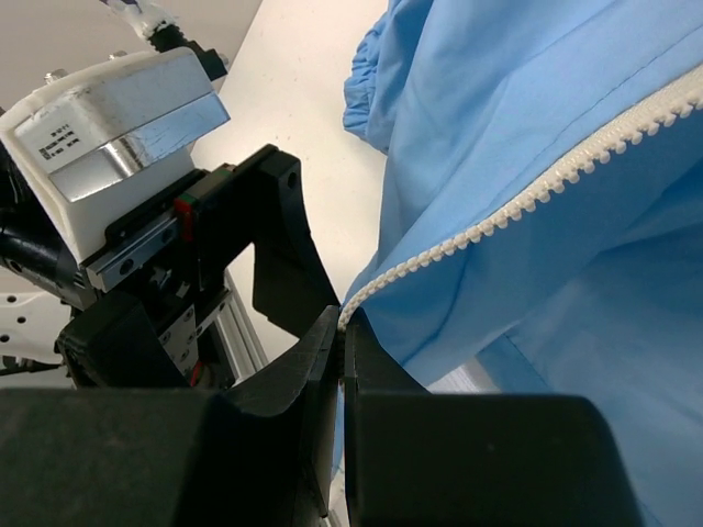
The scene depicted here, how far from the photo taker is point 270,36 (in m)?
0.562

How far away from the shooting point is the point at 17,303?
0.438m

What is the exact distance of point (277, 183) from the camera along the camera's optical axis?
0.633 ft

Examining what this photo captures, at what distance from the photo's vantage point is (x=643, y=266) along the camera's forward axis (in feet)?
0.704

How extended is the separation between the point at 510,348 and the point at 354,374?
0.194 meters

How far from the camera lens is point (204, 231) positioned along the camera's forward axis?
17.9 cm

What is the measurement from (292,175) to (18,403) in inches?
7.05

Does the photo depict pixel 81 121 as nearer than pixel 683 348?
Yes

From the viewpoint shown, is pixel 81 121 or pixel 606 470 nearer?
pixel 606 470

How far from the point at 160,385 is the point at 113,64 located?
106mm

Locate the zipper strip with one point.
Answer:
[527, 198]

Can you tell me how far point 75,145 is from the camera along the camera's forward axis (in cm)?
11.8

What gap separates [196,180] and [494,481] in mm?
176

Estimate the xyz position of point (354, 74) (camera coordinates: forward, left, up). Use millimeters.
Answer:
(384, 6, 167)

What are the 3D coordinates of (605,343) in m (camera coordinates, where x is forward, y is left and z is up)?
(0.221, -0.126, -0.043)

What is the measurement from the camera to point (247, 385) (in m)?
0.080

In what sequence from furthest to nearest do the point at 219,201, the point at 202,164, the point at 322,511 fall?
the point at 202,164 → the point at 219,201 → the point at 322,511

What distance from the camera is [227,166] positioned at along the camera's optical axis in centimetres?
19.2
